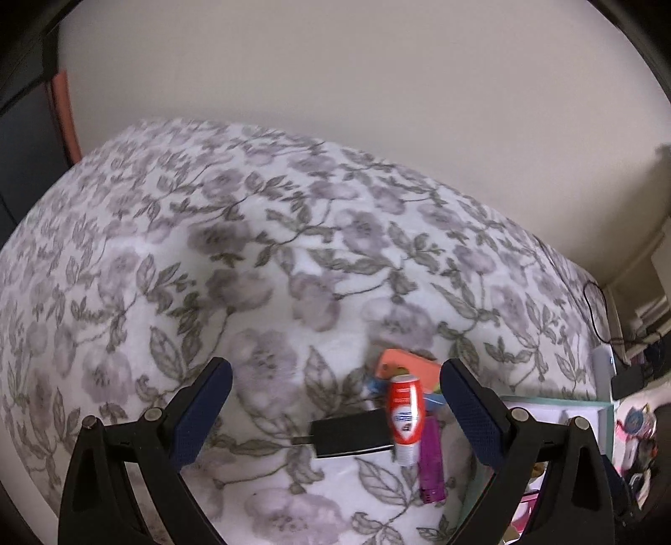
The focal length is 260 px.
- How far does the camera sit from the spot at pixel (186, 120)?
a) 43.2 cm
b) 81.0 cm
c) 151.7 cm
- a
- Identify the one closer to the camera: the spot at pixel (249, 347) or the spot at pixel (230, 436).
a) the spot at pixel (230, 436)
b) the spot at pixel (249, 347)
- a
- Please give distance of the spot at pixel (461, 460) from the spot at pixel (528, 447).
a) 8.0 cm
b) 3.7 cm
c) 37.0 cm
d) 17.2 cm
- d
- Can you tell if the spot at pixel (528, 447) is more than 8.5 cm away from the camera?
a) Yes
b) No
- b
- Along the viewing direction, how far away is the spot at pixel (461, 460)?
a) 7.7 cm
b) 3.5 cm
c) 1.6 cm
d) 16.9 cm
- d
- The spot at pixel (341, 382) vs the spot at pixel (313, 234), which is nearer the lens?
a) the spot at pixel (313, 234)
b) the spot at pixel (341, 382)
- b
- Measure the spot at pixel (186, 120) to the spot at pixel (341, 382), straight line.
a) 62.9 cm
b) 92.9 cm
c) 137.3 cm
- a
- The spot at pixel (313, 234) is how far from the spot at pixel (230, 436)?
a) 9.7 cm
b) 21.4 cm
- b
